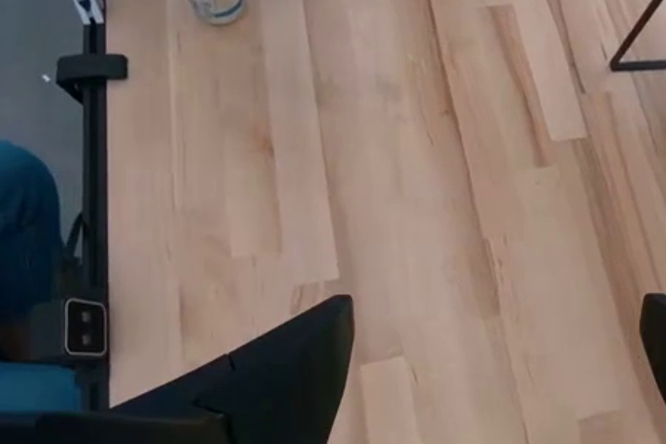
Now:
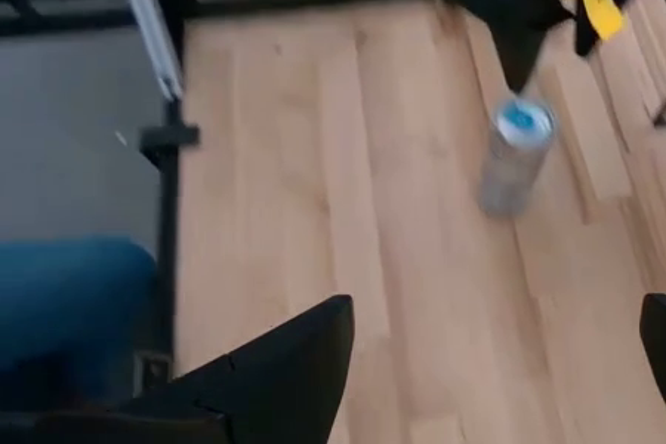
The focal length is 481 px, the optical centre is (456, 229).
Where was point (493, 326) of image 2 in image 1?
[445, 268]
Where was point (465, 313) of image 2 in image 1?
[416, 255]
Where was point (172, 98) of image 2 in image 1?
[91, 22]
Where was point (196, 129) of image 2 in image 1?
[123, 60]
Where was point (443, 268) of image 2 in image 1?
[394, 210]
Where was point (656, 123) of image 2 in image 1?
[613, 66]
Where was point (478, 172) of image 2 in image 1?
[431, 112]
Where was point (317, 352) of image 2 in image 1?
on the gripper
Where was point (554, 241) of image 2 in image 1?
[507, 184]
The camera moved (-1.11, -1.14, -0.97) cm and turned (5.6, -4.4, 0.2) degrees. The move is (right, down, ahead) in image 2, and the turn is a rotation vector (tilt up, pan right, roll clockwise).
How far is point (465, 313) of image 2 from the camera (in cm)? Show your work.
Same point in image 1: (416, 255)
Lens distortion: small
Without the rotation = (416, 255) rotated by (-5.6, 4.4, -0.2) degrees = (453, 302)
Parallax in x = 453 - 465 = -12 px
Pixels from centre = 453 - 456 = -3 px
Depth = (focal length × move right - pixels from centre × move ahead) / parallax = (481 × (-1.11) - (-3) × (-0.97)) / (-12) = (-533.91 - 2.91) / (-12) = -536.82 / (-12) = 44.7 cm
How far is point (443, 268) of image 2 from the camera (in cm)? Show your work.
Same point in image 1: (394, 210)
Lens distortion: small
Without the rotation = (394, 210) rotated by (-5.6, 4.4, -0.2) degrees = (431, 257)
Parallax in x = 431 - 443 = -12 px
Pixels from centre = 431 - 456 = -25 px
Depth = (focal length × move right - pixels from centre × move ahead) / parallax = (481 × (-1.11) - (-25) × (-0.97)) / (-12) = (-533.91 - 24.25) / (-12) = -558.16 / (-12) = 46.5 cm
